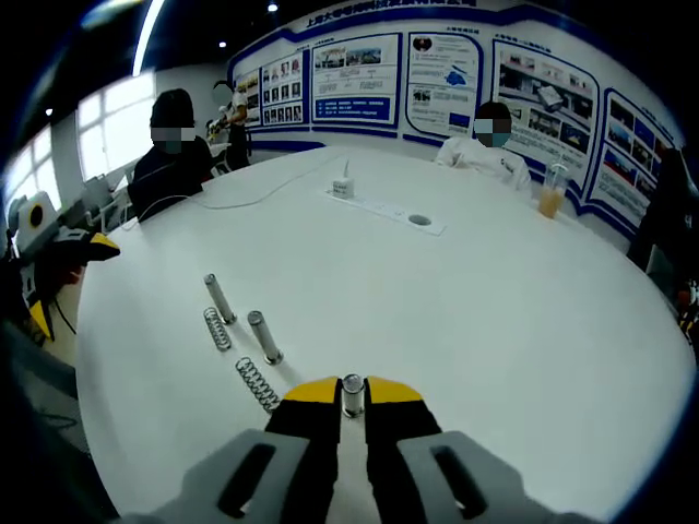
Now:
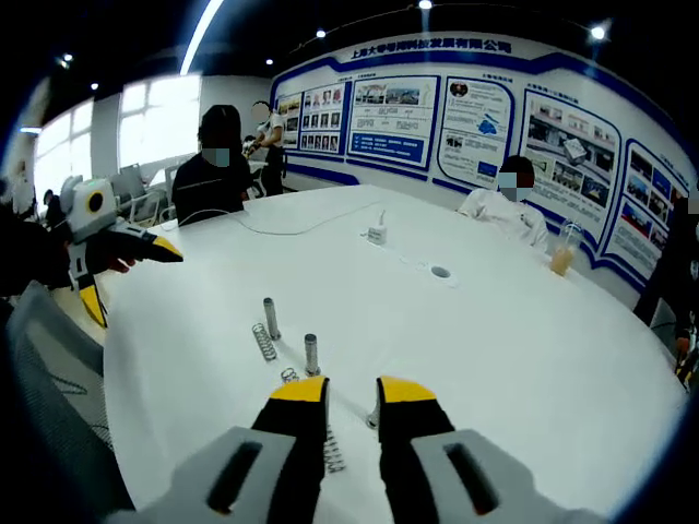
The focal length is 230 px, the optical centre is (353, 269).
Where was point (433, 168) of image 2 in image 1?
[402, 124]
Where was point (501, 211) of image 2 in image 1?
[479, 156]
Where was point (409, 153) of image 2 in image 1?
[375, 112]
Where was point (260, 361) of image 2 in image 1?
[214, 353]
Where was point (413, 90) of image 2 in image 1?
[374, 49]
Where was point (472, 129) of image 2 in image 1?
[439, 81]
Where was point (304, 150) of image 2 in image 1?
[267, 125]
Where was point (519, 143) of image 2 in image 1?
[490, 92]
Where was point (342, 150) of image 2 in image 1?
[306, 118]
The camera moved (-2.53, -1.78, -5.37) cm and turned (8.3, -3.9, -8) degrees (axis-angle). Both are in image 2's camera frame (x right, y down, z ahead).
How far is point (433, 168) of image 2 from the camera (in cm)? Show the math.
Same point in image 1: (402, 124)
Lens distortion: too large to triangulate
Depth: about 203.1 cm
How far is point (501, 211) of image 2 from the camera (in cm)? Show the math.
Same point in image 1: (479, 156)
Lens distortion: too large to triangulate
Depth: about 101.0 cm
